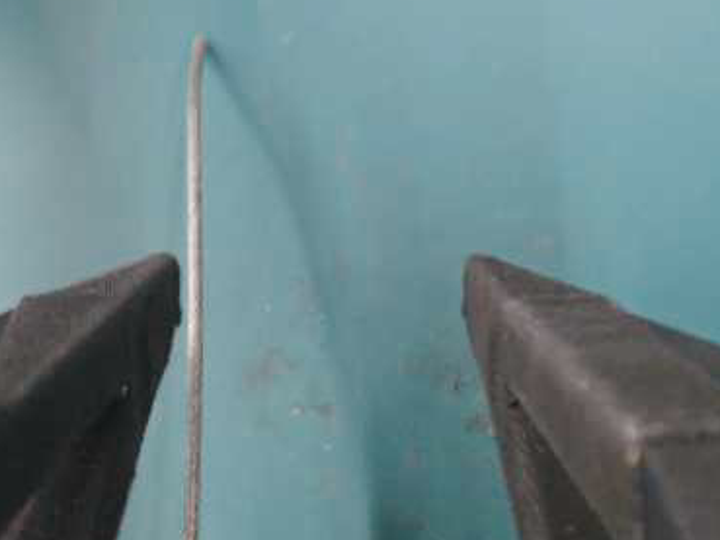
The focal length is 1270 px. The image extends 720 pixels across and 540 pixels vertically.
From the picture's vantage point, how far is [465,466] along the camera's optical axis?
7.92 inches

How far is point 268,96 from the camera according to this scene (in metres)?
0.216

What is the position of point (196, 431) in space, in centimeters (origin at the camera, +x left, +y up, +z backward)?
(2.6, -2.6, -20.1)

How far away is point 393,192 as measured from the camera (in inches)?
8.36

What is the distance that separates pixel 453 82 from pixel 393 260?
3.3 centimetres

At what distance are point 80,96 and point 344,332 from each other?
6.1 centimetres

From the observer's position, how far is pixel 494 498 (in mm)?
200

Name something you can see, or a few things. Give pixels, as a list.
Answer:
- wire (192, 338)

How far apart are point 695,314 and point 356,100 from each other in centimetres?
6.6

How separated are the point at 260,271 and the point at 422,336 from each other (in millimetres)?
29

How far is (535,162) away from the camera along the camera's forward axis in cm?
21.4

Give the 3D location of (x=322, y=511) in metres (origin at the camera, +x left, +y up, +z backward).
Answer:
(0.006, -0.038, -0.200)

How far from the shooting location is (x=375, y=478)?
201 millimetres

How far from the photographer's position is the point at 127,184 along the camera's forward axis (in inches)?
8.37

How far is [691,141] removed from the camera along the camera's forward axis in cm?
21.4
